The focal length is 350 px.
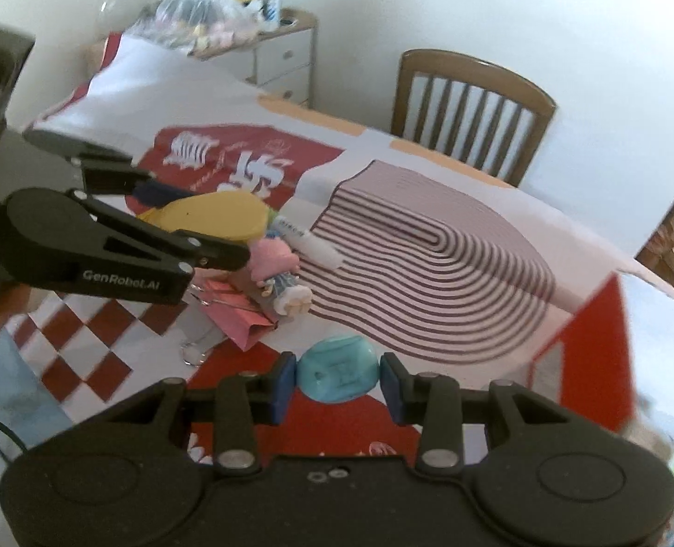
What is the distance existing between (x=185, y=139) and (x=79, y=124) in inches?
11.56

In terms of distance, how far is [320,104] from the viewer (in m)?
1.12

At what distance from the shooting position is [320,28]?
35.86 inches

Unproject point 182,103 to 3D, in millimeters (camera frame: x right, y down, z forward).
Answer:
(-243, -269, 457)

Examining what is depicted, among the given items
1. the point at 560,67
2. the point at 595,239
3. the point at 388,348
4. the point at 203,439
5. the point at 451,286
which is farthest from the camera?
the point at 560,67

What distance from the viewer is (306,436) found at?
18.5 centimetres

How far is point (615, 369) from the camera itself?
0.397ft

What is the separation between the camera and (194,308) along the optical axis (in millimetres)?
237

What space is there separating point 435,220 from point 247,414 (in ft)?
0.84

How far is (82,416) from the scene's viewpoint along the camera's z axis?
0.565 feet

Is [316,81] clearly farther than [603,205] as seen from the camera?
Yes

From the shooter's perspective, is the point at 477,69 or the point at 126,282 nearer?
the point at 126,282

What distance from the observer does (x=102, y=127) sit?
16.34 inches

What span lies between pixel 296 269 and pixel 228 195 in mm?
73

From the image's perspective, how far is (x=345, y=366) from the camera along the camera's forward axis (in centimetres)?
13.3

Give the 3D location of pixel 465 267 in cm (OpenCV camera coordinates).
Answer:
(10.8, -0.5, 27.7)

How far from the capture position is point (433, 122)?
0.94 m

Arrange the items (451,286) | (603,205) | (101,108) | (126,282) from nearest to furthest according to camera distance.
(126,282) → (451,286) → (101,108) → (603,205)

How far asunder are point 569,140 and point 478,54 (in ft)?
1.19

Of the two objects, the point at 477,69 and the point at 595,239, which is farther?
the point at 477,69

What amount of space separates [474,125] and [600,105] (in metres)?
0.41

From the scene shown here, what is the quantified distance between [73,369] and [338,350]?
204 millimetres

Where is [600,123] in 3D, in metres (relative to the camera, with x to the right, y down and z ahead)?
(0.750, -0.434, 0.702)
